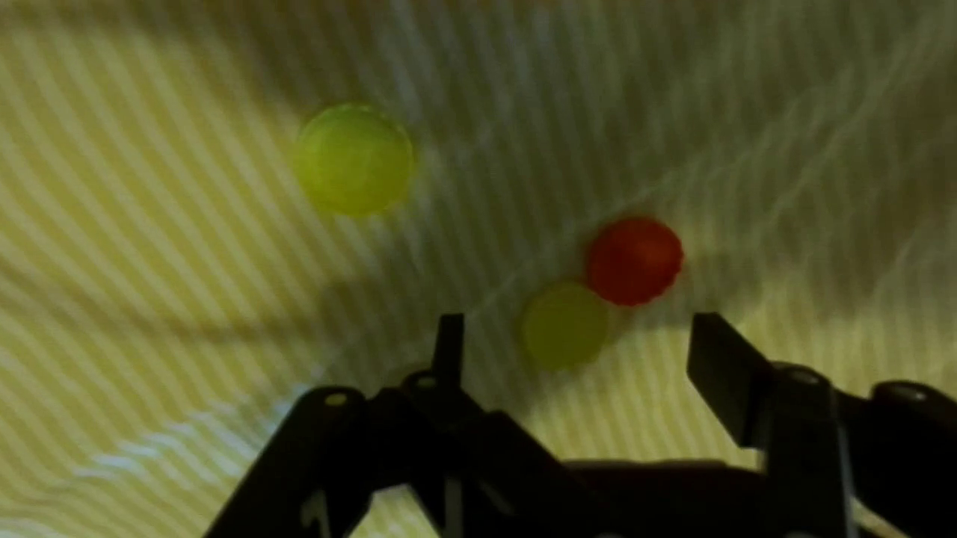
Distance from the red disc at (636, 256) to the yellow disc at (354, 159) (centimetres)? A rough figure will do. 9
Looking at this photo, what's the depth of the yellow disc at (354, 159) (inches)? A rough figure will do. 6
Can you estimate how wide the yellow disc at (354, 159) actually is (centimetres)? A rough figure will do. 3
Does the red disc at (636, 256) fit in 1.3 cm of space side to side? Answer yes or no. no
